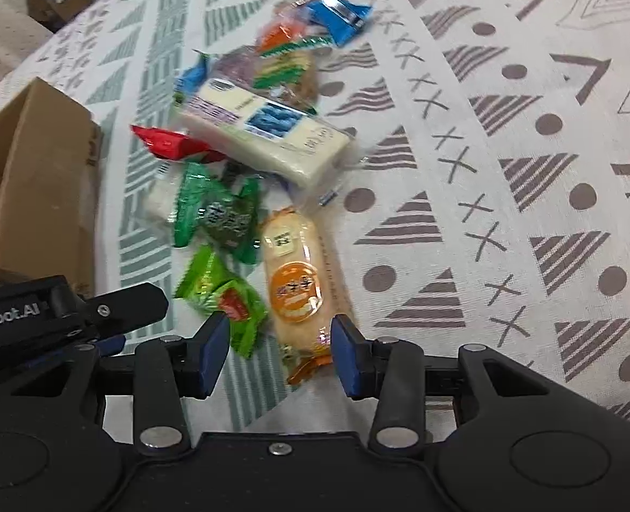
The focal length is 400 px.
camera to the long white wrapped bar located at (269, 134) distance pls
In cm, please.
22 centimetres

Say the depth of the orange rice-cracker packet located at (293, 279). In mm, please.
203 millimetres

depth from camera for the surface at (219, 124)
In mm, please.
227 millimetres

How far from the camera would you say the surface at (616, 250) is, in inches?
6 inches

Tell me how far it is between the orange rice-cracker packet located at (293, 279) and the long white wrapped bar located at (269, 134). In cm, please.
8 centimetres

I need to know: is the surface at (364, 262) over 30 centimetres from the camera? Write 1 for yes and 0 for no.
0

